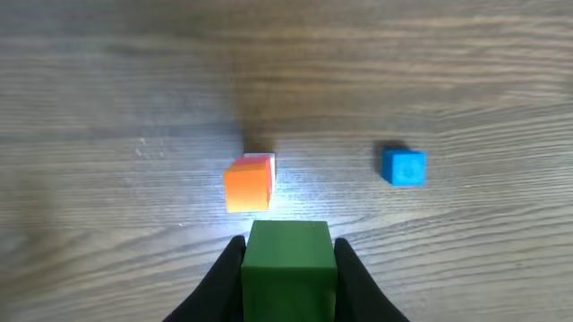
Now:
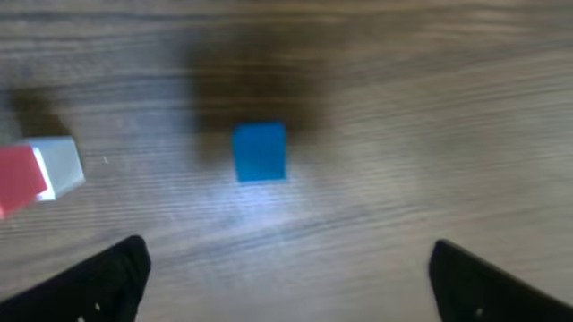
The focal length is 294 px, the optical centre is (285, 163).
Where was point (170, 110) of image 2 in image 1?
[340, 138]
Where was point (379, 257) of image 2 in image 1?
[470, 247]
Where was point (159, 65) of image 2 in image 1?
[339, 110]
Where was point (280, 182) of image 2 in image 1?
[406, 188]
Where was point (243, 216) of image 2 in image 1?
[379, 212]
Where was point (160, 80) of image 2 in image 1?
[338, 118]
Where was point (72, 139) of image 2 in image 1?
[274, 154]
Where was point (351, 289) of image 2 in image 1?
[449, 272]
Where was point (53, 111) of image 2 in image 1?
[266, 135]
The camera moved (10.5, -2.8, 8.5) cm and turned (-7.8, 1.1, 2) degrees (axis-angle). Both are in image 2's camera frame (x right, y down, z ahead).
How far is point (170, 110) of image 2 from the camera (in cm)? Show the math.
In image 1: (340, 138)
Lens distortion: small
Without the rotation = (340, 138) rotated by (7.8, -1.1, -2) degrees = (334, 95)
Shift in x = 334 - 170 = 164 px
Pixels from centre = 334 - 285 = 49 px
Depth = (focal length * move right - pixels from centre * move ahead) / shift = (294 * 10.5 - 49 * 8.5) / 164 = (3087 - 416.5) / 164 = 2670.5 / 164 = 16.3 cm
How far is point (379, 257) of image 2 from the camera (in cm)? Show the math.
In image 1: (470, 247)
Lens distortion: small
Without the rotation = (470, 247) rotated by (7.8, -1.1, -2) degrees = (459, 198)
Shift in x = 459 - 379 = 80 px
Pixels from centre = 459 - 285 = 174 px
Depth = (focal length * move right - pixels from centre * move ahead) / shift = (294 * 10.5 - 174 * 8.5) / 80 = (3087 - 1479) / 80 = 1608 / 80 = 20.1 cm
